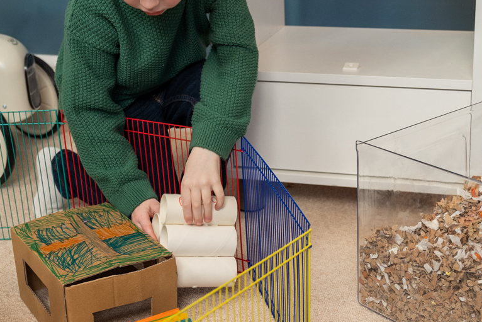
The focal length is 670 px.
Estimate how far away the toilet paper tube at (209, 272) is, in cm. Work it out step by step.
Opposite edges: (177, 271), (237, 271)
Real span ≈ 9.3 cm
Apparent span = 237 - 177 = 60 px
Depth = focal length × real span / apparent span = 670 × 9.3 / 60 = 103.9 cm
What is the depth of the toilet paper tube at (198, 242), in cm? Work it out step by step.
Opposite edges: (159, 240), (237, 240)
Real span ≈ 12.0 cm
Apparent span = 237 - 159 = 78 px
Depth = focal length × real span / apparent span = 670 × 12.0 / 78 = 103.1 cm
